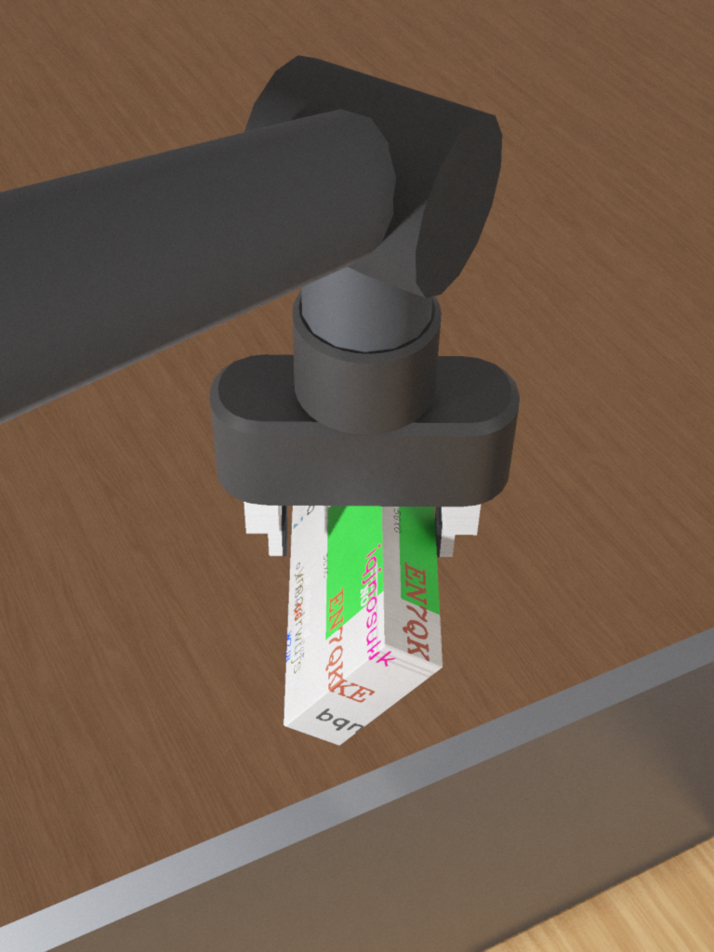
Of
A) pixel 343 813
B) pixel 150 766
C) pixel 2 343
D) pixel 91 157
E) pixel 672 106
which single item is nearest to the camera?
pixel 2 343

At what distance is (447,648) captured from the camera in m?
2.261

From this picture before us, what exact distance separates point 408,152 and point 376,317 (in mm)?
84

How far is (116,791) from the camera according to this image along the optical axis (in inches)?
79.41

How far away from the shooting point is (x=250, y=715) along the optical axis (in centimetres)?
213.5

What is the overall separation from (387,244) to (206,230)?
127mm

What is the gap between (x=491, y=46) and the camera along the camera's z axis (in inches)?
155.93

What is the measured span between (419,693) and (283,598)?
0.989 ft

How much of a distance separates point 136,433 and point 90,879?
96.3 cm

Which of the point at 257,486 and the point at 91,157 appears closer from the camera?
the point at 257,486

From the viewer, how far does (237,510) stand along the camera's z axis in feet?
8.109

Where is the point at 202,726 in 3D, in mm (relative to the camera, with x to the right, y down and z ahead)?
(-244, 394, 2113)

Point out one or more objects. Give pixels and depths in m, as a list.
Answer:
- box (359,614): 0.675 m

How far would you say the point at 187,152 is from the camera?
423mm

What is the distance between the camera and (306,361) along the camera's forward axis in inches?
23.44

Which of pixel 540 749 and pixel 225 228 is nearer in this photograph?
pixel 225 228

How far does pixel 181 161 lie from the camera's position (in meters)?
0.414

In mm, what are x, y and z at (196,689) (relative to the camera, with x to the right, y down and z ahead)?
(-259, 344, 2166)
